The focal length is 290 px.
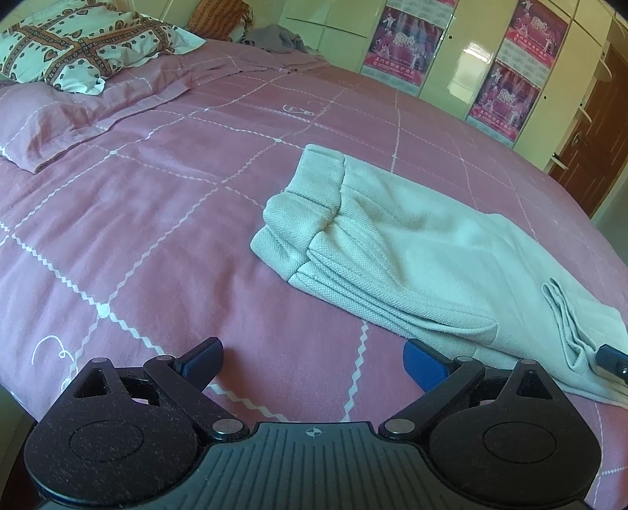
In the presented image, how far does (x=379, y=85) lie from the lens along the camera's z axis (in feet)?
3.489

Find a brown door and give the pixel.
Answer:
[592,156]

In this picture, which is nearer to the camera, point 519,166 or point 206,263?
point 206,263

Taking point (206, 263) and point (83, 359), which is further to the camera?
point (206, 263)

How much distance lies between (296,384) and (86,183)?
26.9cm

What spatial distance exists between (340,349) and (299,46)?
140.2 cm

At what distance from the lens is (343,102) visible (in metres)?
0.586

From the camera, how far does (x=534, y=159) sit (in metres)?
1.610

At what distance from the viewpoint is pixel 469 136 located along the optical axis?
0.825m

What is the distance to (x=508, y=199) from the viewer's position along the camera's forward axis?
1.700 ft

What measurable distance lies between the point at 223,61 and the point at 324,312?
0.701 meters

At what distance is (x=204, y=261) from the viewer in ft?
0.622

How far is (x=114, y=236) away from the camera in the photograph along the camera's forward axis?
0.607ft

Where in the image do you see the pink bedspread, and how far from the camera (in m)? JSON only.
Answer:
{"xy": [137, 204], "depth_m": 0.213}

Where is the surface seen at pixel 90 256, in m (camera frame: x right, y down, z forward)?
(-0.163, -0.012, 0.167)

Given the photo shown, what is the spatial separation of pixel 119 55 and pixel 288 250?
1.688 feet

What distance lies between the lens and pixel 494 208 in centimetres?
45.9

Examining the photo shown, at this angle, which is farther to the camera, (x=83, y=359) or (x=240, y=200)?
(x=240, y=200)

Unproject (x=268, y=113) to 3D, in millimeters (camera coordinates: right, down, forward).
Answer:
(-79, -272, 446)
